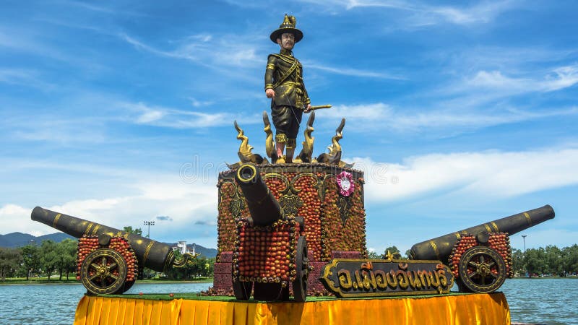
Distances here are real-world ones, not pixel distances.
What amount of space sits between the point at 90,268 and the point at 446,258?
11.4 metres

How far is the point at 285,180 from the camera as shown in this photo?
18109 millimetres

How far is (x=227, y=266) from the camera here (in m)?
18.0

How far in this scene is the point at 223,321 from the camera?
11.2m

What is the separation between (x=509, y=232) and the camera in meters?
16.8

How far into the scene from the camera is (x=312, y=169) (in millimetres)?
18266

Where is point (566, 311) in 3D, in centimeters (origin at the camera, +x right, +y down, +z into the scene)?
(1771, 954, 3161)

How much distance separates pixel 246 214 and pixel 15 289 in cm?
5883

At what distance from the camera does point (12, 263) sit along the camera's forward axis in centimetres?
7862

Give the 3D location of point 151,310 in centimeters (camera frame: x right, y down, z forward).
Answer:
(-353, 379, 1268)

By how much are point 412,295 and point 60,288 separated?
211ft

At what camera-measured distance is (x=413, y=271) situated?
14.3 metres

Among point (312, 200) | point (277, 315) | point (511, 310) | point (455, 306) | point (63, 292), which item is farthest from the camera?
point (63, 292)

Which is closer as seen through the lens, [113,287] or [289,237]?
[289,237]

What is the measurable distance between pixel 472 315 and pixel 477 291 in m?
1.13

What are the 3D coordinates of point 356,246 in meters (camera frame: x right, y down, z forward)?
(2.56, 3.18, 18.70)

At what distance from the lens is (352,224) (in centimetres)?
1869

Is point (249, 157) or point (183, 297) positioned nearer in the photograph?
point (183, 297)

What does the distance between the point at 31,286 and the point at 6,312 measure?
47065mm

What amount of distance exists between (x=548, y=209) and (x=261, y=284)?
1139 centimetres

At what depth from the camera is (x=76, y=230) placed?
16.2m

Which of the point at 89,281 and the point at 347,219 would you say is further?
the point at 347,219

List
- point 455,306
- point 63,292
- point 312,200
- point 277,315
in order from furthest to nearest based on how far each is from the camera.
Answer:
point 63,292 > point 312,200 > point 455,306 > point 277,315
